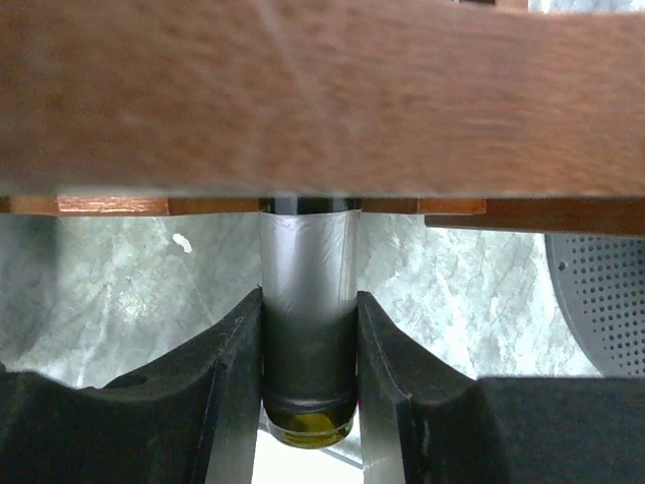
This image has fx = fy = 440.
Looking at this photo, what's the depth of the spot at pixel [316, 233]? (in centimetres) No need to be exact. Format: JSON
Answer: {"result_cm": 12}
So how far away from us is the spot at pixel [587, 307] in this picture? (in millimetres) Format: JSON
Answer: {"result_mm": 191}
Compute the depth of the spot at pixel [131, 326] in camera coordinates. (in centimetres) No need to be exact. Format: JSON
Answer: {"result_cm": 15}
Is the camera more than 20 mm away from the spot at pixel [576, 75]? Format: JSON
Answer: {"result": true}
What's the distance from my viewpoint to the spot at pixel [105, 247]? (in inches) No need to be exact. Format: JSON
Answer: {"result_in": 6}
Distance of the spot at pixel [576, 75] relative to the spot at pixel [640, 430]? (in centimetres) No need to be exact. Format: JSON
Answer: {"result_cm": 3}
